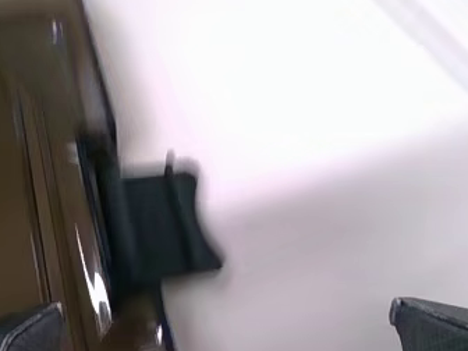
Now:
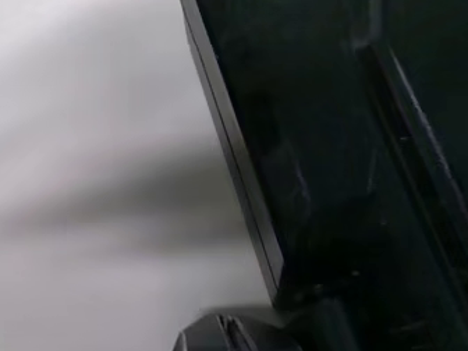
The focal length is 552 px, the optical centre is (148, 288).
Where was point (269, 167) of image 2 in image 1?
moved
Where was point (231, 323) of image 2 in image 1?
on the gripper
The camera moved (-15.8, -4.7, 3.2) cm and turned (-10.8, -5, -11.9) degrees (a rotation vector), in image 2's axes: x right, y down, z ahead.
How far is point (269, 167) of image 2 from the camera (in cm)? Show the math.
Match in image 1: it moved, so can't triangulate
Depth by eye ≈ 7.7 cm
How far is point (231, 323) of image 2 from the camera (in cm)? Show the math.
Match in image 1: it moves with the camera, so can't triangulate
Depth by eye ≈ 8.5 cm
